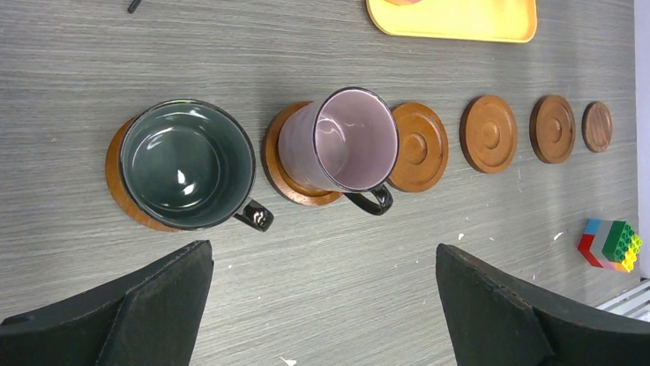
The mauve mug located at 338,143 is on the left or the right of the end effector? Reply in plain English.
From what I can see, right.
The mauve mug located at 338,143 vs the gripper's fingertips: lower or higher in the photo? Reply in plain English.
In the photo, the mauve mug located at 338,143 appears higher than the gripper's fingertips.
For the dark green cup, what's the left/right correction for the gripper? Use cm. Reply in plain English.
Should be 12.2 cm to the left.
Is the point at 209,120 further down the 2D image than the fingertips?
No.
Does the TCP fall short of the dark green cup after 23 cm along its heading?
No.
